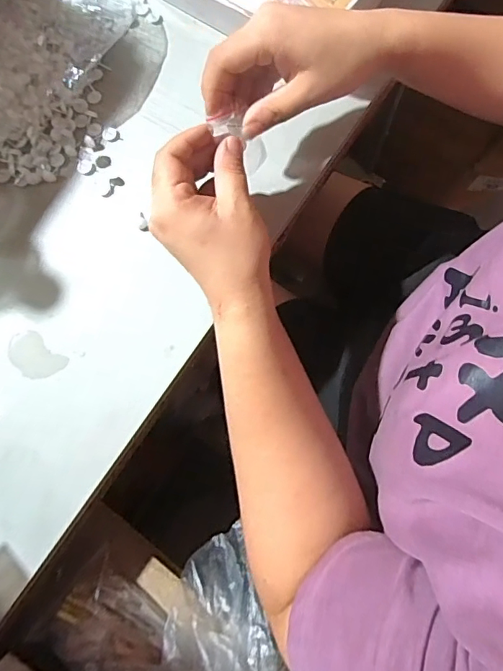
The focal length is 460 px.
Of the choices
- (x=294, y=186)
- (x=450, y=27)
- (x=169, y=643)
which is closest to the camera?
(x=450, y=27)

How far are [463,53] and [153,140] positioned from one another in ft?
0.875

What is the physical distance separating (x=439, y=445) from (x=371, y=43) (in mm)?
241

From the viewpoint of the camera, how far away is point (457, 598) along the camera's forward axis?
0.709ft

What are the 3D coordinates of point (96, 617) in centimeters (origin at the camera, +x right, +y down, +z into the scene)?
(-10.6, 19.0, 43.7)

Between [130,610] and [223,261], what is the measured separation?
29.2cm

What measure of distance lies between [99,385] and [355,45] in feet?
1.007

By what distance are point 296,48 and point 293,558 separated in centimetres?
31.1

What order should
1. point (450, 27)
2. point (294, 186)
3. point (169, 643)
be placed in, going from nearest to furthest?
point (450, 27)
point (294, 186)
point (169, 643)

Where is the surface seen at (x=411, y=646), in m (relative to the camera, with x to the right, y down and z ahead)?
(0.070, 0.120, 0.230)

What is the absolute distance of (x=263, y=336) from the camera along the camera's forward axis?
315 millimetres

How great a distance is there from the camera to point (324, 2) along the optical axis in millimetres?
374

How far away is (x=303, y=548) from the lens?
0.329 meters

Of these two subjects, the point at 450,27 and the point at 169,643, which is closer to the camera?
the point at 450,27

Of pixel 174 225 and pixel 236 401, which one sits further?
pixel 236 401

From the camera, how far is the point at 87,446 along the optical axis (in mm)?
385

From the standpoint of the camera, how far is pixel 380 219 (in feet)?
3.156

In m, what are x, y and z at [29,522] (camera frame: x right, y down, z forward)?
(-0.145, 0.113, 0.392)

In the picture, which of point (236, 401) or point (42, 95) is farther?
point (42, 95)

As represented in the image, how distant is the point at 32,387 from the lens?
0.394 metres

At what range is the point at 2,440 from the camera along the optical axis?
1.297ft

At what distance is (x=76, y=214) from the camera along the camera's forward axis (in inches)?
15.54

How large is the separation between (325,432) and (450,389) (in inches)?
3.93
